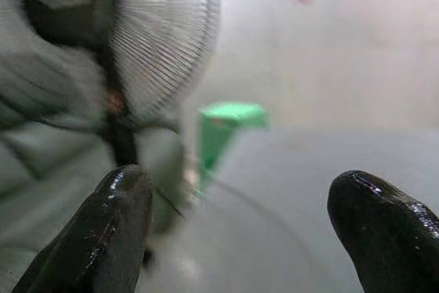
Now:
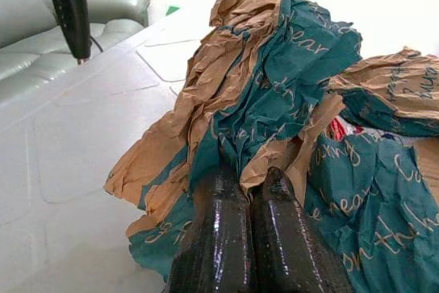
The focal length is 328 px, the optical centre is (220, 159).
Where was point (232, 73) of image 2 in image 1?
out of view
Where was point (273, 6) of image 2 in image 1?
out of view
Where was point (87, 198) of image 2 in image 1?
out of view
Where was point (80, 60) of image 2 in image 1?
hidden
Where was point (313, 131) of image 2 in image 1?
out of view
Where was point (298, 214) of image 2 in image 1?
on the gripper
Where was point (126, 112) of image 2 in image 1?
out of view
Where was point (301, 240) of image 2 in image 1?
on the gripper
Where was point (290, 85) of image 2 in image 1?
out of view
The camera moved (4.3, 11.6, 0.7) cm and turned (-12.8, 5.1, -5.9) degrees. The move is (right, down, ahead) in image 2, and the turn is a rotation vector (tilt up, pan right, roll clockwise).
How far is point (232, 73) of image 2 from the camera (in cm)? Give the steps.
Same point in image 1: out of view, so can't triangulate
Depth ≈ 11.8 cm
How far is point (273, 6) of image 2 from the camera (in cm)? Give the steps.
Same point in image 1: out of view, so can't triangulate
Depth ≈ 13.0 cm
